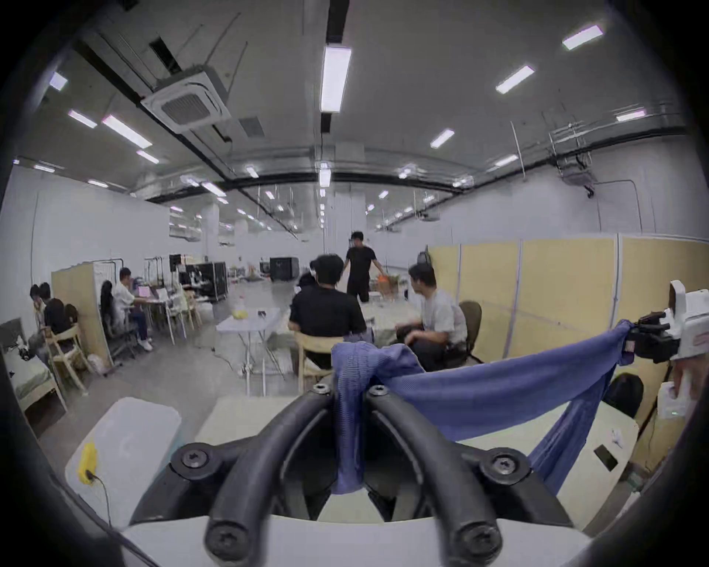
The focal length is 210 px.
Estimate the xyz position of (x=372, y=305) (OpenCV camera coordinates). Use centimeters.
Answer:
(25.5, 31.1, 311.5)

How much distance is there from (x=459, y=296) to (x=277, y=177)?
5704mm

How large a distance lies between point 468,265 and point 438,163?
682.4 cm

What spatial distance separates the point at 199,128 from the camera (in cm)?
382.0

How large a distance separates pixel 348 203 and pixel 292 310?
582.6cm

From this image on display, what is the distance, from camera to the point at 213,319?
398.1 cm

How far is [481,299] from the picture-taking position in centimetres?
210.5

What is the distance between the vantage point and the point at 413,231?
324.79 inches

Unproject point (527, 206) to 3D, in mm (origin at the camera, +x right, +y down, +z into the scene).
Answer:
(4948, -2242, 4423)

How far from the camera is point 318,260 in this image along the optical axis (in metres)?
1.401

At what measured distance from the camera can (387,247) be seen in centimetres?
794.6

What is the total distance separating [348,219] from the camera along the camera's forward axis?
21.557 ft

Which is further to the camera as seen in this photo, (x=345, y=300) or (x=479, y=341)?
(x=479, y=341)

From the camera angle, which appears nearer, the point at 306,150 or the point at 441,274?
the point at 441,274

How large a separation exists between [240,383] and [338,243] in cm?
540.7

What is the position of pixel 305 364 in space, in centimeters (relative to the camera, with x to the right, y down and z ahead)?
(-36.3, 59.1, 146.4)

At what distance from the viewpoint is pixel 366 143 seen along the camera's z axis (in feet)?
20.524

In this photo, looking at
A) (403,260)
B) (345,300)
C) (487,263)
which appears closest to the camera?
(345,300)

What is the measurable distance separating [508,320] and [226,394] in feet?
9.243

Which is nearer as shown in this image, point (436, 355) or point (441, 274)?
point (436, 355)

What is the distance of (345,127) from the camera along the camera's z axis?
5323 mm

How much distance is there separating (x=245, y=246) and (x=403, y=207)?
6.572m

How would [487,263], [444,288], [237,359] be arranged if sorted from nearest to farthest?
1. [487,263]
2. [237,359]
3. [444,288]
